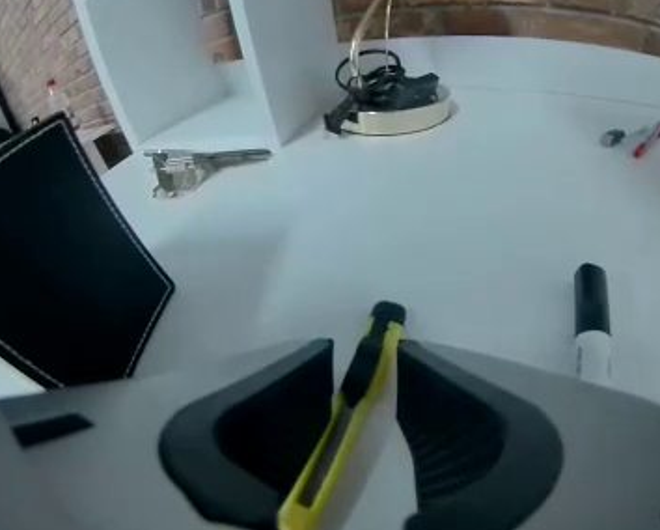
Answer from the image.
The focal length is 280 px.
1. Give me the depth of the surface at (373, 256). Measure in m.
0.164 metres
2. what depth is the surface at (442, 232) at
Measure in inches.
6.5 inches
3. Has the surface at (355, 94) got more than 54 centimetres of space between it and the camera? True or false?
false
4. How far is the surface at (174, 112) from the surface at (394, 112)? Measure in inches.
15.5 inches
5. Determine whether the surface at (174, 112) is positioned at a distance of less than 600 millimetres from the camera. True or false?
true
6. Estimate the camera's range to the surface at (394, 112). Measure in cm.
24.6 centimetres
